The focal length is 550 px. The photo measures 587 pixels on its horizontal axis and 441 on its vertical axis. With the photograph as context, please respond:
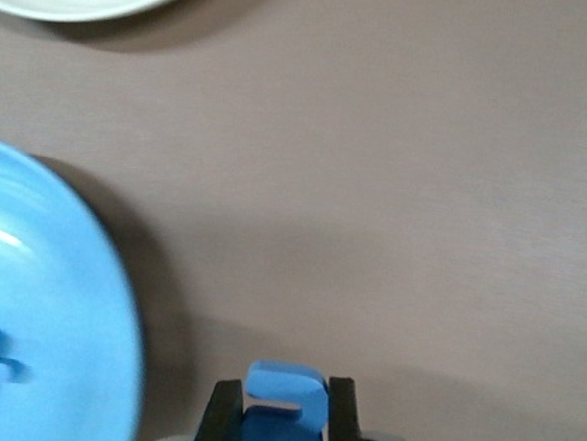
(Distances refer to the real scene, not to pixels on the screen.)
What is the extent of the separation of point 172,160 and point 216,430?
0.15m

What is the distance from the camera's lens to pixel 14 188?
9.58 inches

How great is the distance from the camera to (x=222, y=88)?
0.25m

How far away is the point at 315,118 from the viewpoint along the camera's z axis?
0.24 m

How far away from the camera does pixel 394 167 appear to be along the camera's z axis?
237mm

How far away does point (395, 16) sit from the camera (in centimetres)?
23.9

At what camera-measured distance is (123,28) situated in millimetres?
257

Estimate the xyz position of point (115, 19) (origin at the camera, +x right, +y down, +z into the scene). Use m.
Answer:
(-0.084, -0.095, 0.258)

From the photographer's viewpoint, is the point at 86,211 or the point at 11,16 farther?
the point at 11,16

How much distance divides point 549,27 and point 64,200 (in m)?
0.22

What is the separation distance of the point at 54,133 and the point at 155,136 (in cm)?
5.0

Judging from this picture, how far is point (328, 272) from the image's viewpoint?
0.24 meters

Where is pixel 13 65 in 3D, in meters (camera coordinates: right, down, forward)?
(-0.134, -0.074, 0.264)

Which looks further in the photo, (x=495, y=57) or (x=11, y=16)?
(x=11, y=16)

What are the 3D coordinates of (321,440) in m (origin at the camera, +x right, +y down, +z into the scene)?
(0.007, 0.058, 0.145)

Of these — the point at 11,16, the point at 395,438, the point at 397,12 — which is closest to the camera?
the point at 395,438

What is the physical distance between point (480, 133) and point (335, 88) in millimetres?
67

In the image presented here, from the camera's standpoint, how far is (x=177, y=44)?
0.25 metres

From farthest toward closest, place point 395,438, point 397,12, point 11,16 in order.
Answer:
point 11,16, point 397,12, point 395,438

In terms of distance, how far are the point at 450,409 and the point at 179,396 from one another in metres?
0.12

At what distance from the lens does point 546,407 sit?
224 millimetres

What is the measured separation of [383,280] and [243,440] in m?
0.11

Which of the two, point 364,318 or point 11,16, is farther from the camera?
point 11,16
